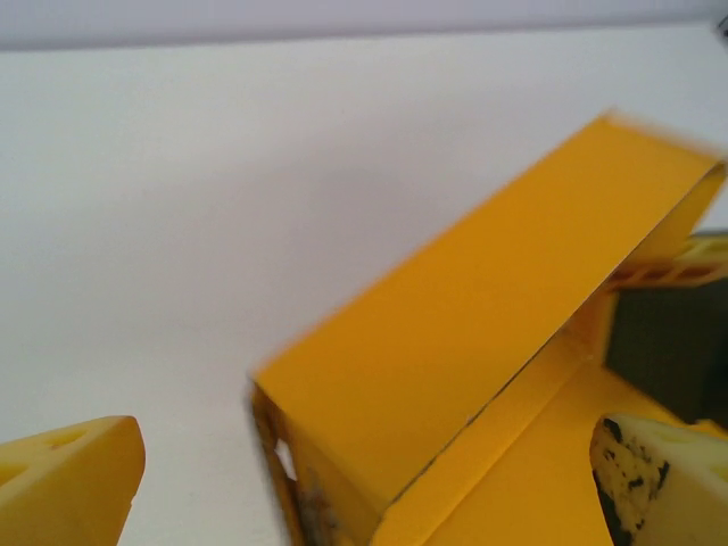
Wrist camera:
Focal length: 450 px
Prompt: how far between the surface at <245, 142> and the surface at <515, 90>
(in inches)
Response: 11.7

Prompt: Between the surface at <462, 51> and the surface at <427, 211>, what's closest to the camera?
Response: surface at <427, 211>

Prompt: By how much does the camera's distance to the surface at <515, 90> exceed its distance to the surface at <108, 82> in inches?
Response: 2.7

